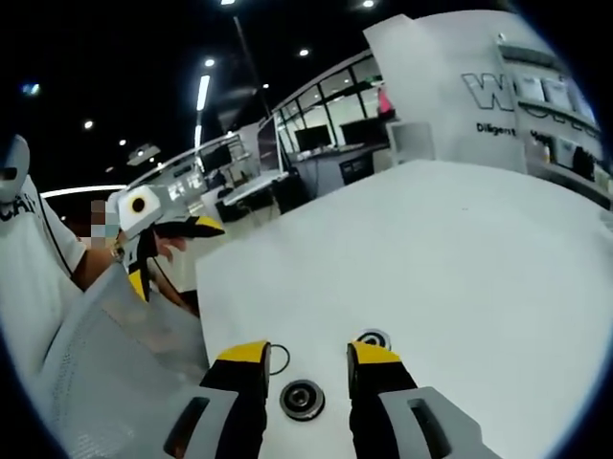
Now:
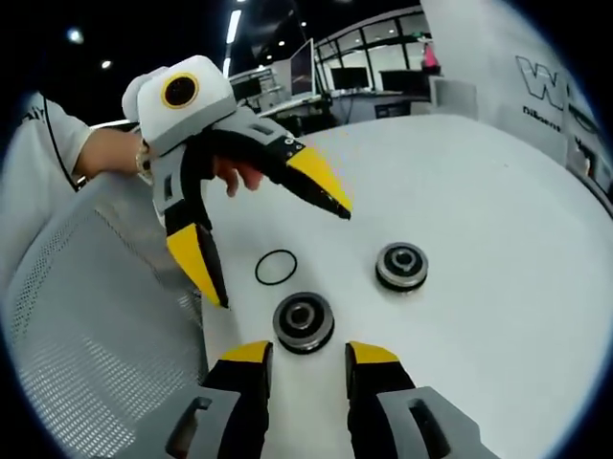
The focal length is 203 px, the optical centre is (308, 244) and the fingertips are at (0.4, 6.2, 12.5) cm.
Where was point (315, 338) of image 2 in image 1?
[312, 410]
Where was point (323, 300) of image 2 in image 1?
[314, 385]
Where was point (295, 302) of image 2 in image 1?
[294, 388]
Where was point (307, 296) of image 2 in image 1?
[302, 383]
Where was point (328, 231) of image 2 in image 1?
[309, 316]
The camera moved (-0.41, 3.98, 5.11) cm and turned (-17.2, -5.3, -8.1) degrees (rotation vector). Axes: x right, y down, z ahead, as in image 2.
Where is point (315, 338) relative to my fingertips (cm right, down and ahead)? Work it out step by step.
Same point in image 1: (312, 410)
Lens distortion: too large to triangulate
Depth ≈ 11.7 cm
Right of the camera ≈ 0.4 cm
Down from the camera ≈ 5.9 cm
From the fingertips = (right, down, depth) − fingertips = (0.4, 5.9, 11.7) − (0.4, 6.2, 12.5) = (0.0, -0.3, -0.8) cm
Would closing now pinch that exact spot? yes
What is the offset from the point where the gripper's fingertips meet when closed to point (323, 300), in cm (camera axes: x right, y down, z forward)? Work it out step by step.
Same point in image 1: (314, 385)
Lens distortion: too large to triangulate
Depth ≈ 13.4 cm
Right of the camera = (x − centre x) × depth ÷ focal length = (323 − 308) × 13.4 ÷ 203 = 1.0 cm
Down from the camera = (y − centre y) × depth ÷ focal length = (300 − 244) × 13.4 ÷ 203 = 3.7 cm
From the fingertips = (right, down, depth) − fingertips = (1.0, 3.7, 13.4) − (0.4, 6.2, 12.5) = (0.6, -2.5, 0.9) cm
Would closing now pinch that exact spot? no
